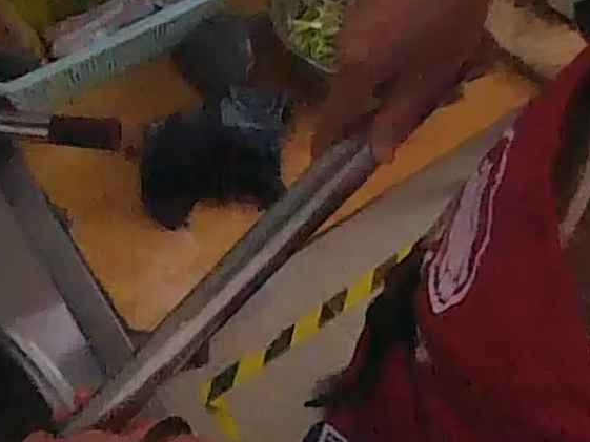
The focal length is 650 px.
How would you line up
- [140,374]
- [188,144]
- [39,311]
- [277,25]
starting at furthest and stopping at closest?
1. [277,25]
2. [188,144]
3. [39,311]
4. [140,374]

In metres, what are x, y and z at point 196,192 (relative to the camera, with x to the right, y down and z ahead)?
(-0.127, -0.036, 0.786)

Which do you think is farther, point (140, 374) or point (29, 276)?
point (29, 276)

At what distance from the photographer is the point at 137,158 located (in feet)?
2.504

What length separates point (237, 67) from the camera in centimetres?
87.2

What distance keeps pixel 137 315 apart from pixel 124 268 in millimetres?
59

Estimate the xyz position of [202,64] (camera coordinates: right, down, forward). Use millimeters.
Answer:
(-130, -211, 852)

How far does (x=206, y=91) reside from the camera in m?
0.859

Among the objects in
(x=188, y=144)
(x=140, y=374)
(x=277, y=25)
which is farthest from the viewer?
(x=277, y=25)

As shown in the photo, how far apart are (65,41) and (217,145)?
8.69 inches

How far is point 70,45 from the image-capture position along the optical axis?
2.450 ft

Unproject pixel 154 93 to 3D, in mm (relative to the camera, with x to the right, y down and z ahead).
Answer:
(-189, -167, 823)

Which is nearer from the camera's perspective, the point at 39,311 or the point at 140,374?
the point at 140,374

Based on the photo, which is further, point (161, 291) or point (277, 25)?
point (277, 25)

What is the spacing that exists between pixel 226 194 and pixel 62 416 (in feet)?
1.309

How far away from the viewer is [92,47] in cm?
76.3

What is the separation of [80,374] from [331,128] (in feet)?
1.287

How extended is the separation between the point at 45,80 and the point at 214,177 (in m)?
0.240

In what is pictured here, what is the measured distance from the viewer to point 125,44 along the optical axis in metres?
0.784

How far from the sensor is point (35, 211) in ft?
2.447

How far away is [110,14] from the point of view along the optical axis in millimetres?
755

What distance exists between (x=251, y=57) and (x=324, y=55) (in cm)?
9.9

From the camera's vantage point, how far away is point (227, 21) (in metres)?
0.856
